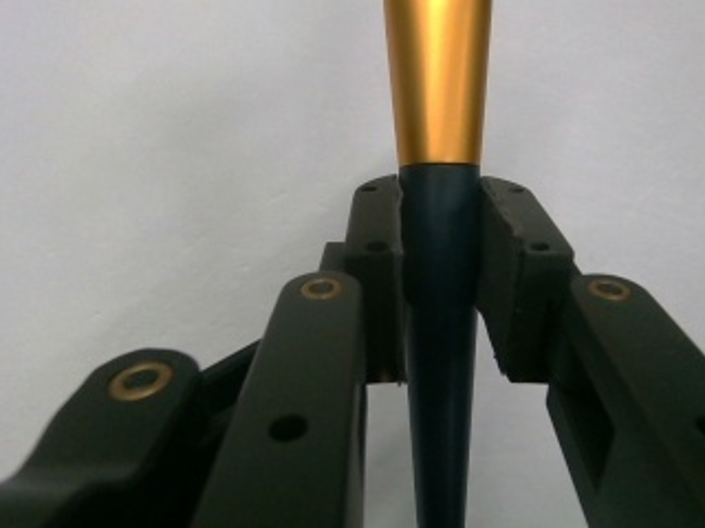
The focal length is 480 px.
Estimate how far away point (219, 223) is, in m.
0.169
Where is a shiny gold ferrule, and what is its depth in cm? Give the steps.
Pixel: (437, 75)
Edges: (391, 83), (485, 83)
Span in the image = 485 - 391 = 94 px
True span ≈ 1.8 cm
Distance from the camera = focal length · true span / span in the image = 480 · 1.8 / 94 = 9.2 cm
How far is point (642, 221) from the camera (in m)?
0.184
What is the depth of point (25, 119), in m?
0.174
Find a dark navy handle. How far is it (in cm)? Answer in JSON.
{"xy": [441, 364], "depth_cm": 9.7}
